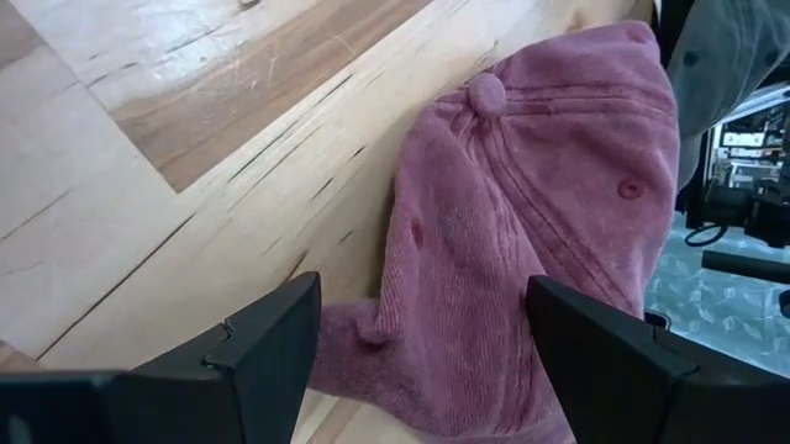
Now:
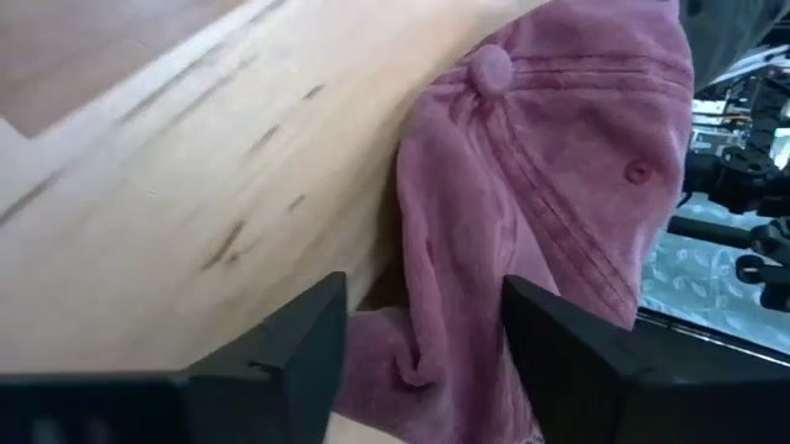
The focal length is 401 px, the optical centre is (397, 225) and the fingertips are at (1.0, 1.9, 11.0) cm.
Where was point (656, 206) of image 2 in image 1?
[650, 220]
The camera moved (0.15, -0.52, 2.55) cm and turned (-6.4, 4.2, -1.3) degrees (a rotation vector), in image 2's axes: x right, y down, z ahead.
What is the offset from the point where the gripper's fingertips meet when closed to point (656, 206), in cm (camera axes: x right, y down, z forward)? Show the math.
Match in image 1: (650, 220)
Lens distortion: small
Corrected for the turn = (650, 220) rotated by (6.4, -4.2, 1.3) degrees = (613, 181)
Disparity in x = 613 - 656 = -43 px
Pixels from centre = 613 - 397 = 216 px
Depth = (focal length * move right - pixels from centre * move ahead) / disparity = (401 * 0.15 - 216 * 2.55) / (-43) = (60.15 - 550.8) / (-43) = -490.65 / (-43) = 11.4 cm
Right of the camera = (x - centre x) * depth / focal length = (656 - 397) * 11.4 / 401 = 7.4 cm
Down from the camera = (y - centre y) * depth / focal length = (206 - 225) * 11.4 / 401 = -0.5 cm
From the fingertips = (right, down, depth) - fingertips = (7.4, -0.5, 11.4) - (1.0, 1.9, 11.0) = (6.4, -2.4, 0.4) cm
Would closing now pinch that exact spot? no
